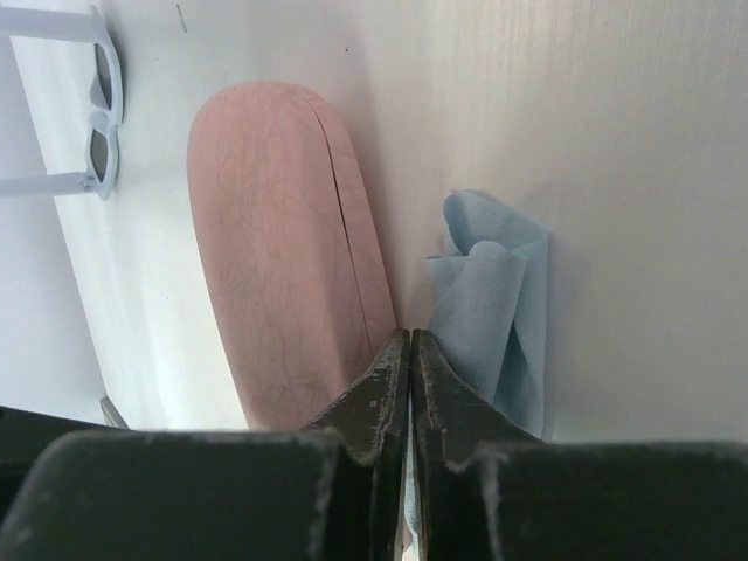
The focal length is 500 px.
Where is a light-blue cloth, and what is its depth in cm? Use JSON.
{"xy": [489, 275], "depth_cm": 11.2}
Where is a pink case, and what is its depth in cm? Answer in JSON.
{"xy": [292, 263], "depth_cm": 13.4}
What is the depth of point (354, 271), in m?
0.135
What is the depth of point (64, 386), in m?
0.710
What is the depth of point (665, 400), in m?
0.100
